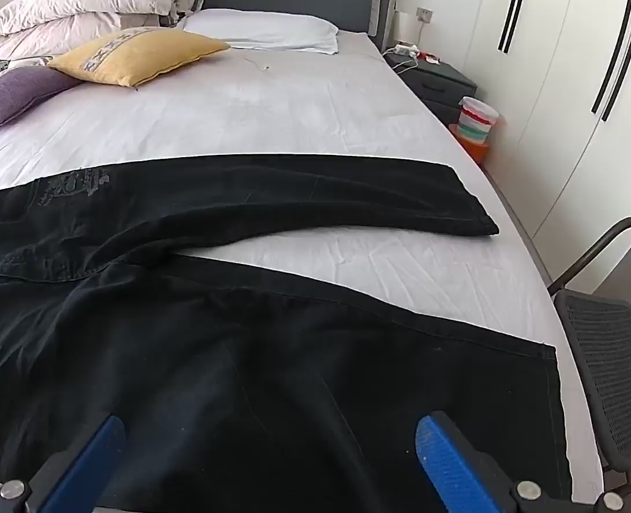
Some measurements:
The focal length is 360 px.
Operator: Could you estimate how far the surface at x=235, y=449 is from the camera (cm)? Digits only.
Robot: 20.7
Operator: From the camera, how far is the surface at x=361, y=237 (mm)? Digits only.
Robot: 407
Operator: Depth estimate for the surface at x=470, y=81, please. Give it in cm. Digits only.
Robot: 173.3
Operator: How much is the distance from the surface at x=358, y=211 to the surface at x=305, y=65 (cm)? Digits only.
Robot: 86.2
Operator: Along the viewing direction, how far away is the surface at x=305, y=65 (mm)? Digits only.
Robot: 1051
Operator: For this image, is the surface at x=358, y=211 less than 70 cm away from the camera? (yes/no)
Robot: yes
